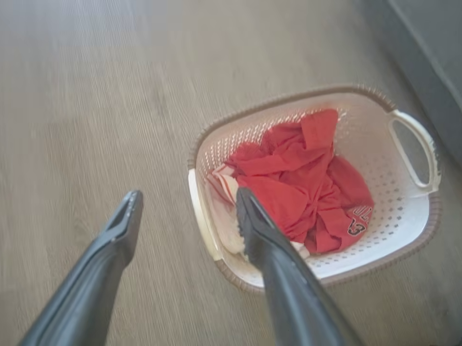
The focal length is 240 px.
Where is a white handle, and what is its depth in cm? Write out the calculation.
Location: (429, 186)
Edge pixels: (399, 111), (437, 189)
Apparent span = √((437 − 399)² + (189 − 111)²) = 87 px
True span ≈ 10.9 cm
Distance = focal length × true span ÷ apparent span = 240 × 10.9 ÷ 87 = 30.1 cm
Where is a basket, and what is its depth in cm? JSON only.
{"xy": [400, 232], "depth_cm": 30.7}
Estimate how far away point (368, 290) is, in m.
0.405
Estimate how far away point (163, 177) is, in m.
0.472
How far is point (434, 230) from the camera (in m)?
0.270
